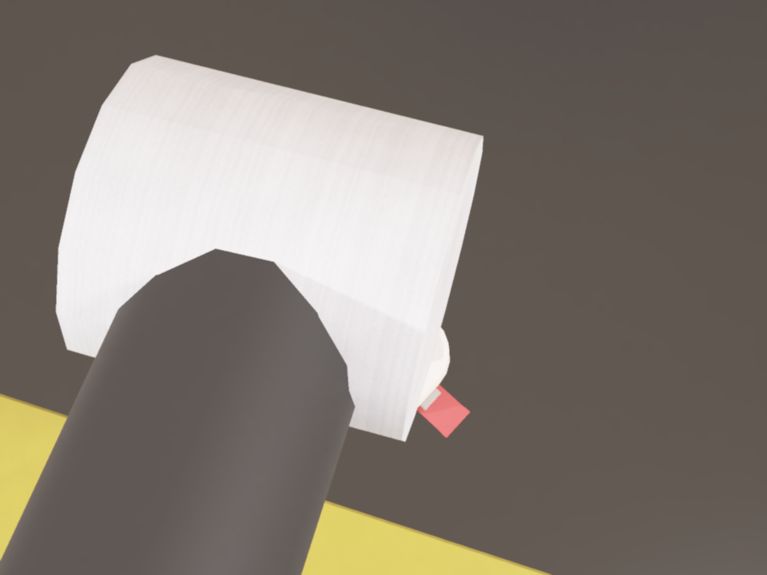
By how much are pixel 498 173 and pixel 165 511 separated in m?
1.682

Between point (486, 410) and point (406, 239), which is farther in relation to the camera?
point (486, 410)

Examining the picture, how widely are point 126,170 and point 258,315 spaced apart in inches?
2.33

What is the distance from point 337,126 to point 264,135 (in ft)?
0.074

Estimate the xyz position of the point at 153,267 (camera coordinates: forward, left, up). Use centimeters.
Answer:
(36.8, 6.6, 0.6)

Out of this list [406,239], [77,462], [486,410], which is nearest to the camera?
[77,462]

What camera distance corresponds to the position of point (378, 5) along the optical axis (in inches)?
81.69

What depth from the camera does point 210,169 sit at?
1.208ft

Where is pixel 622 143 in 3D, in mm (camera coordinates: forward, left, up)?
(1988, -372, 224)

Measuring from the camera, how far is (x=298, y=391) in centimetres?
35.1

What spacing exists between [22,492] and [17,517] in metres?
0.017

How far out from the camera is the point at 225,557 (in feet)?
1.048

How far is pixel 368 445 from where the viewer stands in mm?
1815

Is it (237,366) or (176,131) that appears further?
(176,131)

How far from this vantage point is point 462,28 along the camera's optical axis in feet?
6.760

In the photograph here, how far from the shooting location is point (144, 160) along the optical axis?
0.369m

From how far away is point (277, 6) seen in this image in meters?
2.074

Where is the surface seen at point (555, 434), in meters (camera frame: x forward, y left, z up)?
(1.822, -0.246, -0.209)

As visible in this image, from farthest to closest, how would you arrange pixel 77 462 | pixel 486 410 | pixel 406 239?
pixel 486 410 > pixel 406 239 > pixel 77 462

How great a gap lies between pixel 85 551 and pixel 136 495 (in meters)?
0.018

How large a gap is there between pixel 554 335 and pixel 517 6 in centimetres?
56.5

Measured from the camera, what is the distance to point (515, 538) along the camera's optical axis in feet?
5.804
